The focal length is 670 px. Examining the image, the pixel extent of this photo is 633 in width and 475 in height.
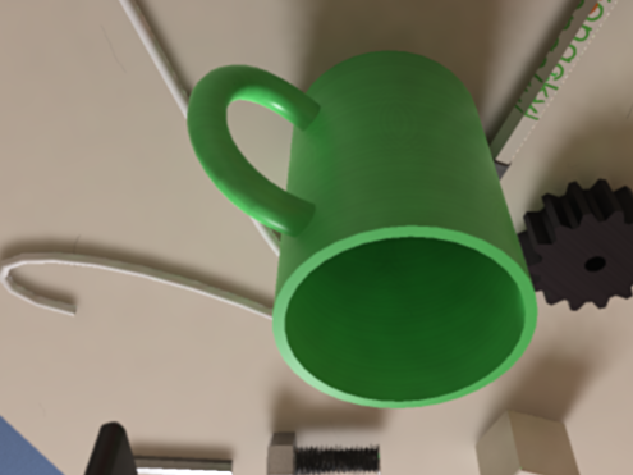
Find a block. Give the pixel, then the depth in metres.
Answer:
(526, 464), 0.315 metres

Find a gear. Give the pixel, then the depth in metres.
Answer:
(590,245), 0.242 metres

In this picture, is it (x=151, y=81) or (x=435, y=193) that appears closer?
(x=435, y=193)

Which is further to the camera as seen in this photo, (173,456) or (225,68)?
(173,456)

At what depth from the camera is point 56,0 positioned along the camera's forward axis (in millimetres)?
210

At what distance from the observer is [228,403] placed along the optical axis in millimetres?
340

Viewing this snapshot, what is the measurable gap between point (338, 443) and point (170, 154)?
0.191 meters

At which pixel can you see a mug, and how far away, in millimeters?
[368, 185], 162 millimeters

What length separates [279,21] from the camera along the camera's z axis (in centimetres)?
21.1

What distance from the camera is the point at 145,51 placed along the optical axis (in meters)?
0.220

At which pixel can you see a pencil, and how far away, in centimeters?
(579,30), 20.0 centimeters

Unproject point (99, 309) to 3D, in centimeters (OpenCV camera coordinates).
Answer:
(-9.4, 3.1, 29.8)

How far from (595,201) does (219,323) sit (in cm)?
16.5

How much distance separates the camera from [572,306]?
0.860 ft

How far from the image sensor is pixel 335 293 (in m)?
0.213

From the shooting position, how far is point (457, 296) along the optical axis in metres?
0.208

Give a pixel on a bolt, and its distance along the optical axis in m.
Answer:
(313, 461), 0.344 m

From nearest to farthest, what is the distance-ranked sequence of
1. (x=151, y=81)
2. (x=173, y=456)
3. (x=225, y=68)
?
(x=225, y=68) < (x=151, y=81) < (x=173, y=456)

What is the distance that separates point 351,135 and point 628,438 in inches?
10.49

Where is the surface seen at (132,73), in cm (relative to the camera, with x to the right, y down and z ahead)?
(-6.1, -5.4, 22.5)

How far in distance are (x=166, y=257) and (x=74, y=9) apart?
0.343 ft

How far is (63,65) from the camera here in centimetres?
22.4
